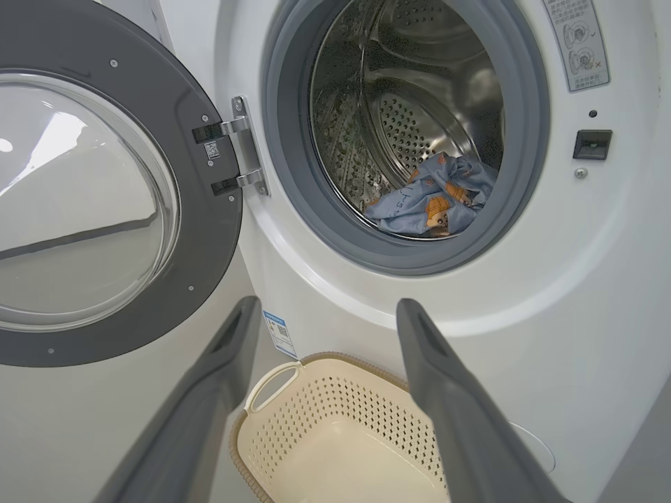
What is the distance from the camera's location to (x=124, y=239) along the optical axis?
40.2 centimetres

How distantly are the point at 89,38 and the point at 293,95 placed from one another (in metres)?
0.219

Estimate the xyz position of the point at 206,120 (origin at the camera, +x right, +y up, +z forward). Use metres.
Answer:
(-0.156, 0.160, 0.410)

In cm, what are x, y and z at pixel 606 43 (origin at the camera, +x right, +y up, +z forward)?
(17.0, 13.0, 21.2)

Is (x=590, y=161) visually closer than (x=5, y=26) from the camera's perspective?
Yes

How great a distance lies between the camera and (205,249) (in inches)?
18.39

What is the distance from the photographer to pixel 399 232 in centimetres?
47.6

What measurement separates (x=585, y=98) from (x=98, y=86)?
43.8 centimetres

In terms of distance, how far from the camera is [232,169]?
44.9 cm

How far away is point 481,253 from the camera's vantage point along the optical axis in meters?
0.346

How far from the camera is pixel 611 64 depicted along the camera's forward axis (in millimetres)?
216

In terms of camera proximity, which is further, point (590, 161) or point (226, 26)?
point (226, 26)

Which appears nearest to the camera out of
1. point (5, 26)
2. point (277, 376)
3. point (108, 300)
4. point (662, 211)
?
point (662, 211)

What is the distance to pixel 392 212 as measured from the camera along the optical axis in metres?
0.479

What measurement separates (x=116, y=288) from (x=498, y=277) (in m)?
0.449

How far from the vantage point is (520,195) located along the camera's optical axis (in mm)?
290

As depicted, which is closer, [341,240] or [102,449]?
[341,240]

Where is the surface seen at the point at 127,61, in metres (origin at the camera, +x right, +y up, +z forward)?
(-0.220, 0.202, 0.346)

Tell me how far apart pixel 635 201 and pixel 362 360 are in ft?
1.265

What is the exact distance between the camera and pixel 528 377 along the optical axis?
355 millimetres

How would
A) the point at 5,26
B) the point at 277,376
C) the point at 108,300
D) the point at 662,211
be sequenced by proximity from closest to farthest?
1. the point at 662,211
2. the point at 5,26
3. the point at 108,300
4. the point at 277,376

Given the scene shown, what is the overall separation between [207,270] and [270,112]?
0.233m

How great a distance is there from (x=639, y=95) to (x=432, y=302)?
26.3cm
